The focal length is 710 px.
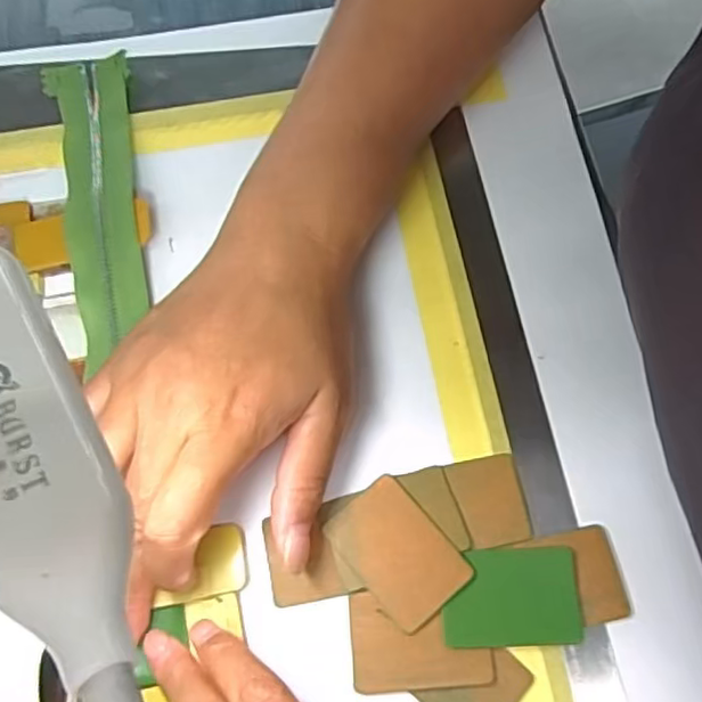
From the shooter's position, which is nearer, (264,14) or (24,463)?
(24,463)

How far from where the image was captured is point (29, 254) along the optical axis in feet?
1.053

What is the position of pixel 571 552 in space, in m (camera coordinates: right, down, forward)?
(0.086, 0.078, 0.276)

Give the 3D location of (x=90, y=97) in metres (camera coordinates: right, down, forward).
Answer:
(-0.130, -0.127, 0.356)

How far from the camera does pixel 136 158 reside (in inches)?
13.59

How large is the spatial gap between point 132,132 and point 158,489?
0.191 metres

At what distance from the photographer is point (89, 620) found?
116mm

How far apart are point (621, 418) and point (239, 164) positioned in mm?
209

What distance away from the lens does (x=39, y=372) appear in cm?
14.5

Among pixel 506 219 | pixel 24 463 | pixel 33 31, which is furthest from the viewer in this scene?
pixel 33 31

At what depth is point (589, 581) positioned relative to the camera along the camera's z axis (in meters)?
0.273

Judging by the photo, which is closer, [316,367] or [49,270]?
[316,367]

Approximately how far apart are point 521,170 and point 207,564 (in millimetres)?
226

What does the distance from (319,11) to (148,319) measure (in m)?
0.199

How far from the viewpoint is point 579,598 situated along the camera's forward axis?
271 millimetres

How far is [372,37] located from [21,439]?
23.3cm

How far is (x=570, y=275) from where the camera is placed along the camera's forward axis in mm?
313

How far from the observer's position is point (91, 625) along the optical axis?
11.6cm

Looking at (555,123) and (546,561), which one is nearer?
(546,561)

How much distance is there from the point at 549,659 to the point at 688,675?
2.03 inches

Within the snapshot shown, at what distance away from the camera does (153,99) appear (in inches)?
14.06

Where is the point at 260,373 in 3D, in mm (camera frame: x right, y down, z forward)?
(-33, 8, 257)

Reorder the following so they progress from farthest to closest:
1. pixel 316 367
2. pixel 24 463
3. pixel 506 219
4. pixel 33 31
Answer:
1. pixel 33 31
2. pixel 506 219
3. pixel 316 367
4. pixel 24 463
